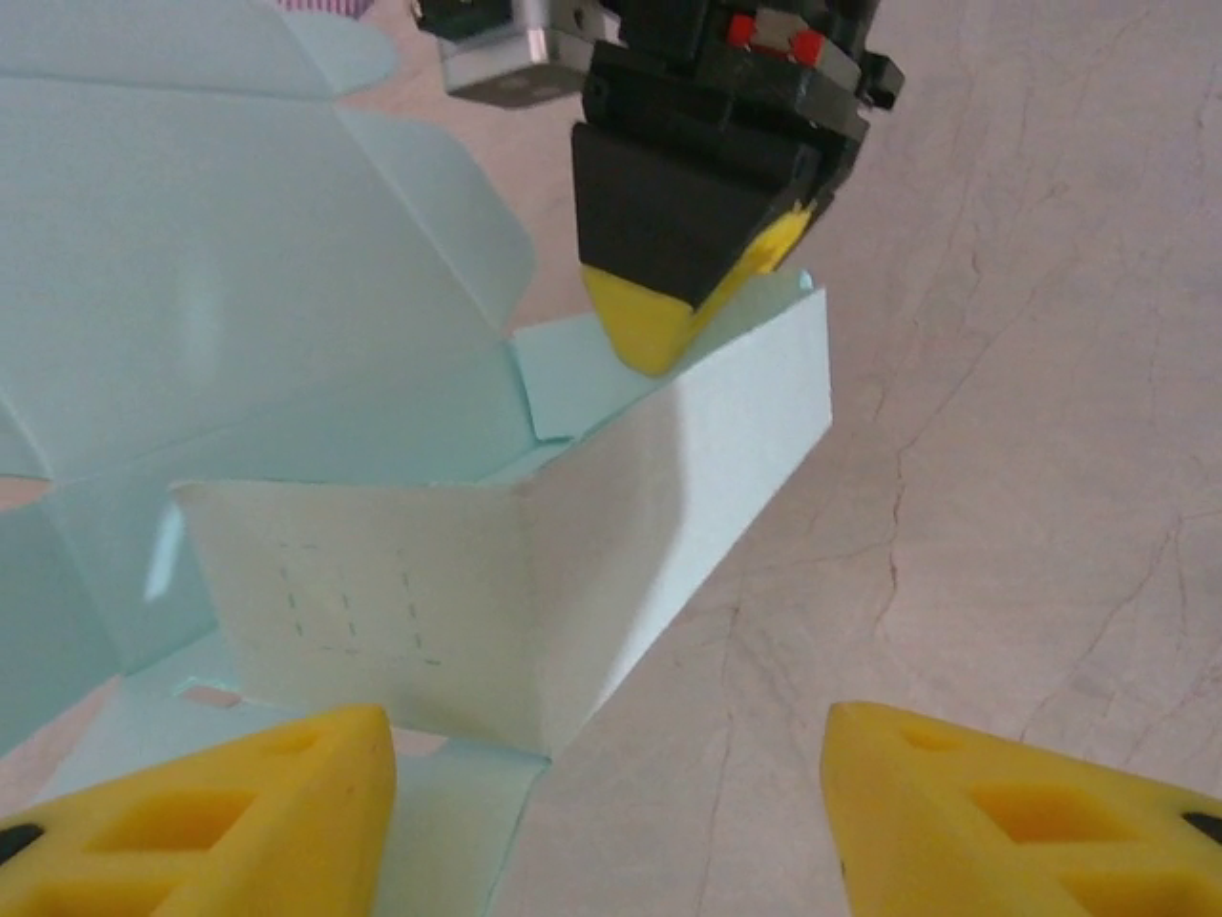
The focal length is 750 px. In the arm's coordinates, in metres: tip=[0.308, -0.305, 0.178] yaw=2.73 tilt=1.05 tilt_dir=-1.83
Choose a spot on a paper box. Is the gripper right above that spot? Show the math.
Paper box: at (478, 575)
Where the gripper would land: (743, 859)
Gap right in the image ≈ -0.014 m
Gap up in the image ≈ 0.020 m
Image right, in the arm's axes = (cos(yaw), sin(yaw)) = (cos(2.73), sin(2.73)) = (-0.916, 0.400)
Image up, in the arm's axes = (-sin(yaw), cos(yaw)) = (-0.400, -0.916)
Move = gap right * image right + gap up * image up = -0.014 * (-0.916, 0.400) + 0.020 * (-0.400, -0.916) = (0.005, -0.024) m
Target = tip + move = (0.308, -0.305) + (0.005, -0.024) = (0.313, -0.329) m
Length of the move = sqrt(0.005^2 + (-0.024)^2) = 0.025 m
Lined up (within 0.02 m)? 0.025 >= 0.02, so no
